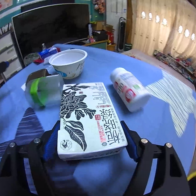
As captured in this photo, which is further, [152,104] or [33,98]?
[152,104]

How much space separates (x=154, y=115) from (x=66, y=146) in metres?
0.166

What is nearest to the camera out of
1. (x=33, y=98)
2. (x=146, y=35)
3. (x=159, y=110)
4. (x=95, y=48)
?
(x=33, y=98)

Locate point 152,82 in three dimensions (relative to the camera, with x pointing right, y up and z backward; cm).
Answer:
(14.7, 4.1, -21.5)

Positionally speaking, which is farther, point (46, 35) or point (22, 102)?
point (46, 35)

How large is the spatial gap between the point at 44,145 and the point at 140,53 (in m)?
2.473

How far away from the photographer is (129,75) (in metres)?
0.165

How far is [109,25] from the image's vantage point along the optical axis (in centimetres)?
171.6

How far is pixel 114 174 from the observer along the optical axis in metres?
0.095

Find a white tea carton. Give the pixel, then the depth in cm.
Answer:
(88, 117), 10.7 cm

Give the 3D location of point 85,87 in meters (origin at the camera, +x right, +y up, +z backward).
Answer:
(-0.021, 0.017, -0.150)

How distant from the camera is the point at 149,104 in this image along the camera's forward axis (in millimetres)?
178

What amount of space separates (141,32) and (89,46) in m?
1.641

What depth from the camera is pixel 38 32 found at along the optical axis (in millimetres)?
979

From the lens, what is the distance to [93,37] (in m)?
1.681

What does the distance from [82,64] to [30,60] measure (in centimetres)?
135.6

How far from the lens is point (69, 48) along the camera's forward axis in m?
0.351

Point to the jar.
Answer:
(46, 92)

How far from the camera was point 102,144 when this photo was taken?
0.277 ft
